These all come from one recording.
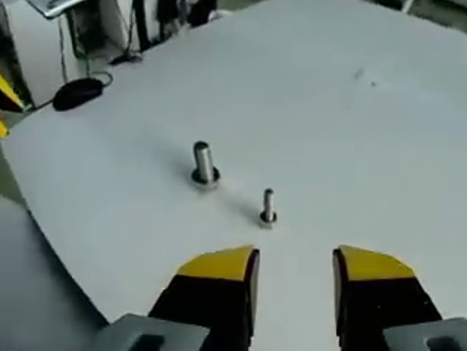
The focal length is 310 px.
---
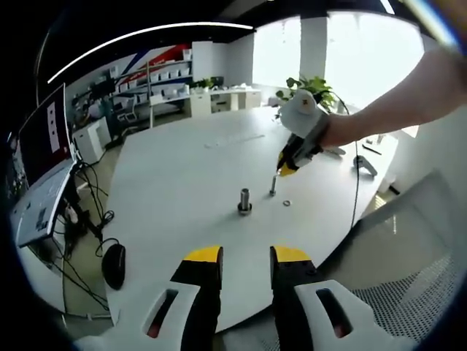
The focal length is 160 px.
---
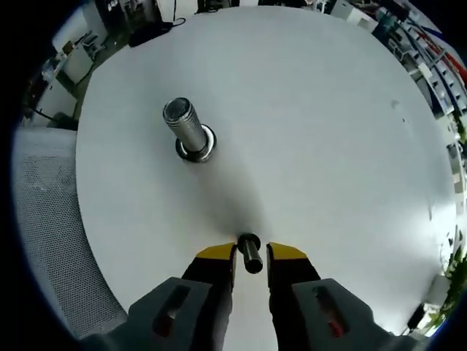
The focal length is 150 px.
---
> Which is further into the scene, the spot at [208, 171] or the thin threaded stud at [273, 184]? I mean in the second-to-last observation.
the spot at [208, 171]
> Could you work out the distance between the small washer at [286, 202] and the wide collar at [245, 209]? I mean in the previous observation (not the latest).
11.4 centimeters
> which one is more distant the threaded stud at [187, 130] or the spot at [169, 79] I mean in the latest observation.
the spot at [169, 79]
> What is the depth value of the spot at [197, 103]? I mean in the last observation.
14.8 centimeters
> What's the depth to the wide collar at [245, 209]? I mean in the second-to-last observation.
35.1 centimeters
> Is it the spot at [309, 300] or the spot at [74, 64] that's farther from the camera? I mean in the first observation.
the spot at [74, 64]
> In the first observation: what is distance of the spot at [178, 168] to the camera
41.7 centimeters
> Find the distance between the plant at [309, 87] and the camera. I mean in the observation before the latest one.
80.8 centimeters
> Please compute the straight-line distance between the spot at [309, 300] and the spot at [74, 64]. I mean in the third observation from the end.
215.1 centimeters
